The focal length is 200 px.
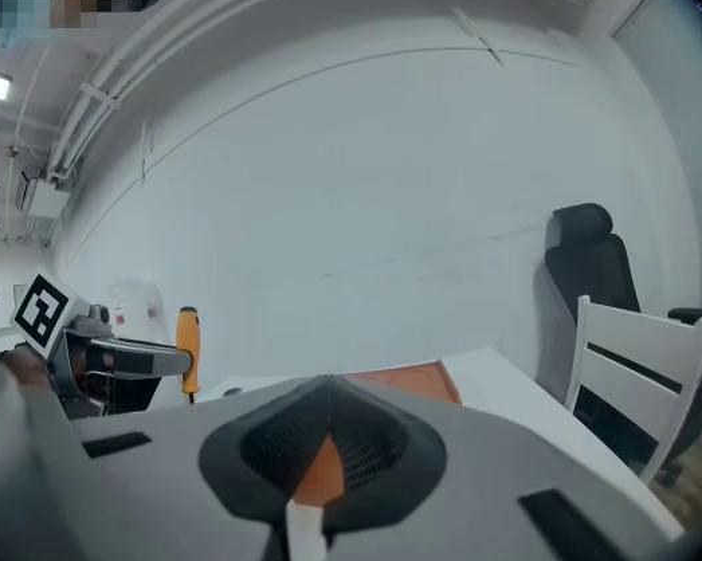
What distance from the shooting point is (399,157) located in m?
0.772

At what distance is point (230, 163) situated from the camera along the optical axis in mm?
879

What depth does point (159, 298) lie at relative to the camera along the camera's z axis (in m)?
1.002

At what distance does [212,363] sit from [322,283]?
2.666 feet

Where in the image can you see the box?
(397, 384)

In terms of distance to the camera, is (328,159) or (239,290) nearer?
(328,159)

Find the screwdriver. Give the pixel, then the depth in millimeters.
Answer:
[189,349], 174 millimeters

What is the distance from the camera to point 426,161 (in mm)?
759

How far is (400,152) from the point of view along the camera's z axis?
0.770 metres

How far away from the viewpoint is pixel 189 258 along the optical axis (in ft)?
3.092

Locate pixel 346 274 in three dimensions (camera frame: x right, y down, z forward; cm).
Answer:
(-1.6, -2.5, 82.8)

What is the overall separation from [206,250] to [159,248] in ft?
1.546

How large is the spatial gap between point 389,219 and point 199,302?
1.072 meters

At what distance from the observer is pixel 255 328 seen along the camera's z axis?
90.1 cm

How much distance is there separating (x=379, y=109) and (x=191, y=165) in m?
1.120

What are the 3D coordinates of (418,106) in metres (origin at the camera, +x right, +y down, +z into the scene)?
(0.324, -0.795, 0.744)

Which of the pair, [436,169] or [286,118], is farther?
[286,118]

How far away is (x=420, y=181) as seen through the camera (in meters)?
0.767
